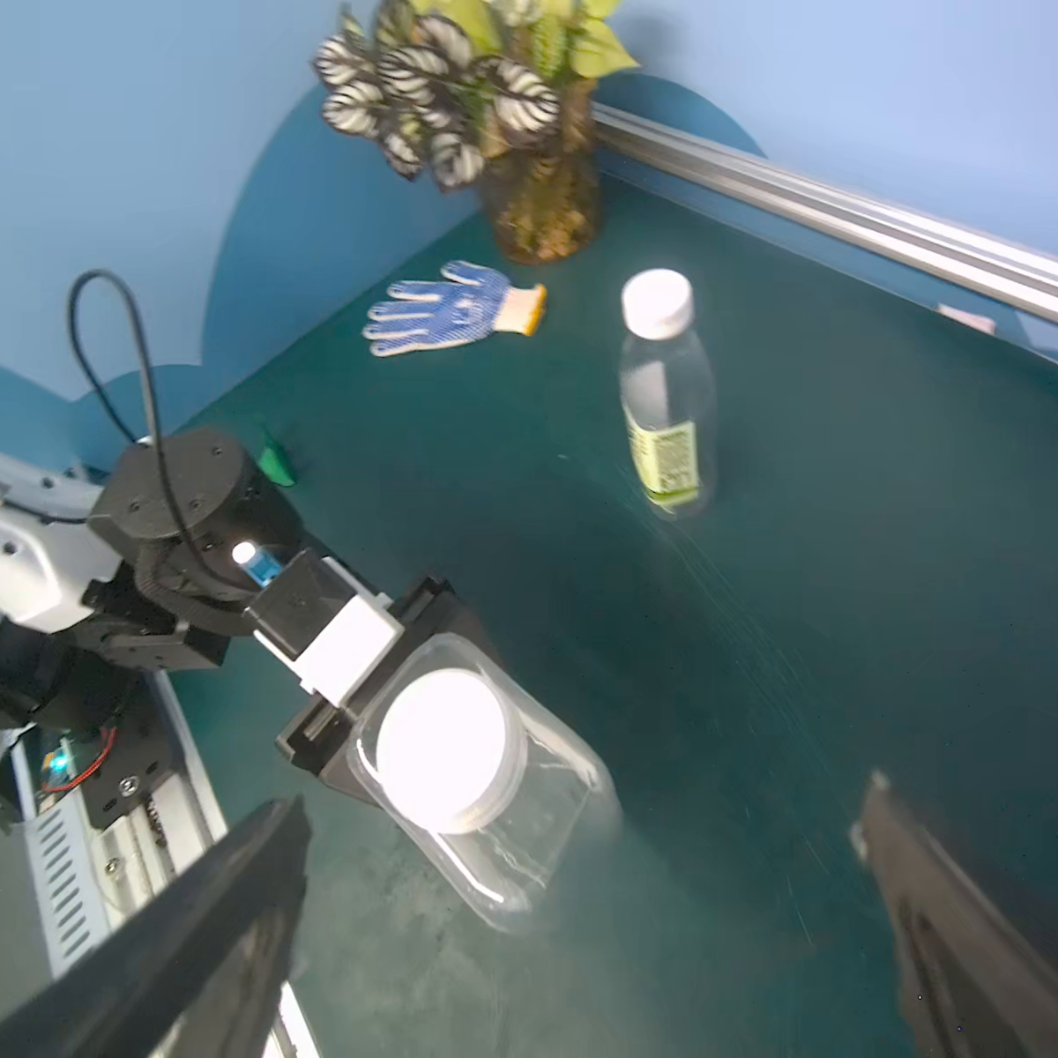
[request] Would sliding the white cap near 656,295 leftward in the image start closing the horizontal gap to the blue-dotted work glove?
[reply] yes
[request] If a printer prints this photo starting from its top edge, which of the potted plant or the white cap near 656,295 gets printed first?
[reply] the potted plant
[request] Sweeping a ruler's edge bottom-to-top across the picture, which object does it meet first, the slim bottle near 667,383 or the potted plant?
[reply] the slim bottle
[request] If the white cap near 656,295 were exchanged with the blue-dotted work glove, would the white cap near 656,295 have to travel rightward in the camera's view?
[reply] no
[request] If an ultrasonic sensor beside the lens pinged both, which echo would return first: the slim bottle near 667,383 or the blue-dotted work glove?
[reply] the slim bottle
[request] Viewed from the camera, which direction does the slim bottle near 667,383 move if it trades places with the potted plant: left or right?
[reply] left
